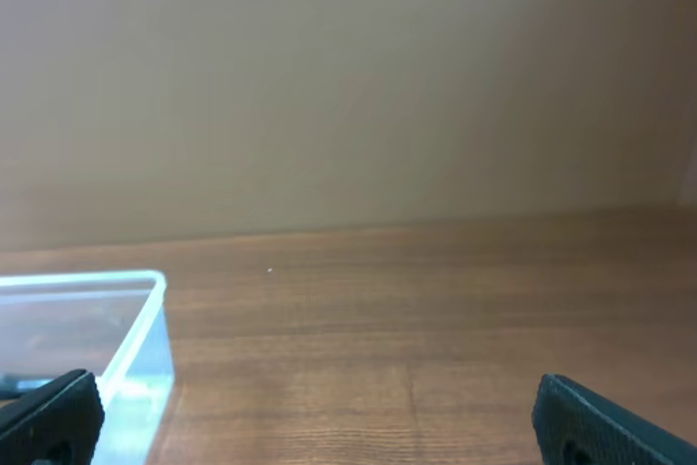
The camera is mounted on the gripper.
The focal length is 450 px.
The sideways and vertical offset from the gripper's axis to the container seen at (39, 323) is 227 mm to the left and 146 mm down.
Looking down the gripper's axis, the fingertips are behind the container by 221 mm.
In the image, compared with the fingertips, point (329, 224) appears higher.
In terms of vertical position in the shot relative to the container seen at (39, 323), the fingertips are further down.
